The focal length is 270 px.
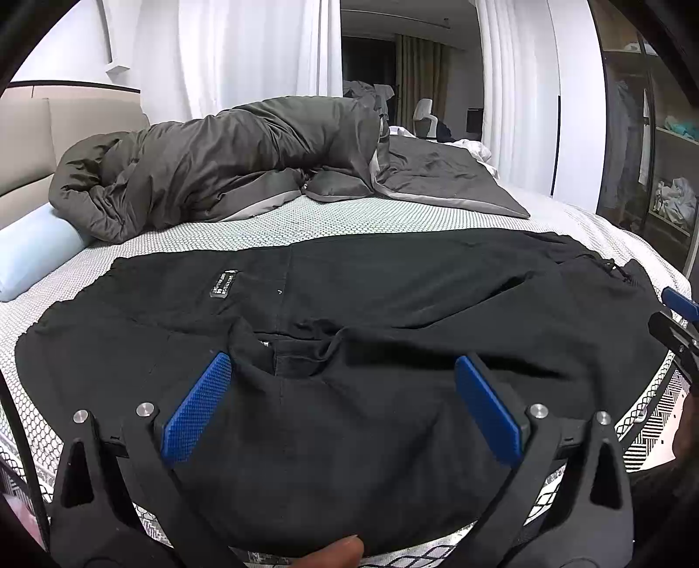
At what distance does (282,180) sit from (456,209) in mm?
513

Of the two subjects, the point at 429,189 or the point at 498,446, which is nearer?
the point at 498,446

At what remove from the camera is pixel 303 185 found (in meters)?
0.82

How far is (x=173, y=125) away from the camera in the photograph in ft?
1.80

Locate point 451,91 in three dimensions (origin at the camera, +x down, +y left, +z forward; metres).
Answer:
(-2.463, -1.439, 2.606)

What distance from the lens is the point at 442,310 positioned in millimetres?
284

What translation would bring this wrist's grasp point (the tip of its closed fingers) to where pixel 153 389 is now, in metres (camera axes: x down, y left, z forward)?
(0.057, 0.159, 0.043)

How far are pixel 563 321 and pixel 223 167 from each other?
0.73 m

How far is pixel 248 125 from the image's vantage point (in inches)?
25.59

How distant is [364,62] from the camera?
247.6 centimetres

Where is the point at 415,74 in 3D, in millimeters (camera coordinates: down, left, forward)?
(-2590, -940, 2513)

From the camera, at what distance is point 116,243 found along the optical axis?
1.633 feet

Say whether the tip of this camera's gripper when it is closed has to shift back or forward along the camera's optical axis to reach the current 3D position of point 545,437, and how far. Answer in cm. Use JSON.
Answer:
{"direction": "back", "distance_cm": 8.1}

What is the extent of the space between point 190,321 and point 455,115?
3631 mm

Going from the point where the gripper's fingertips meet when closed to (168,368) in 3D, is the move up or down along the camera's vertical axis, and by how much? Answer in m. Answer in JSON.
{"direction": "down", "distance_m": 0.044}

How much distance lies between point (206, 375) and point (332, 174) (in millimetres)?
775

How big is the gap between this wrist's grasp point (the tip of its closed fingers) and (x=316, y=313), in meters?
0.15

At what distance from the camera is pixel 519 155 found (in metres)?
1.53

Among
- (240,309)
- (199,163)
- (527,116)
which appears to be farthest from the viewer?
(527,116)

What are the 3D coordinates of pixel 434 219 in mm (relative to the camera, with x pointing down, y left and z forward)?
(-147, -228, 608)

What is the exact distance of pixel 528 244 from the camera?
1.315ft

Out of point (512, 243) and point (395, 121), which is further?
point (395, 121)

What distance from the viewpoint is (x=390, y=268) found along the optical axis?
359mm

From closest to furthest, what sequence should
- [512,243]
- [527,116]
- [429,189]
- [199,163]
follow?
[512,243] < [199,163] < [429,189] < [527,116]

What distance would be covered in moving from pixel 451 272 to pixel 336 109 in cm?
71.3

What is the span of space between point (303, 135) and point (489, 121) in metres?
1.54

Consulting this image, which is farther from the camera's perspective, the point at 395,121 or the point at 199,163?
the point at 395,121
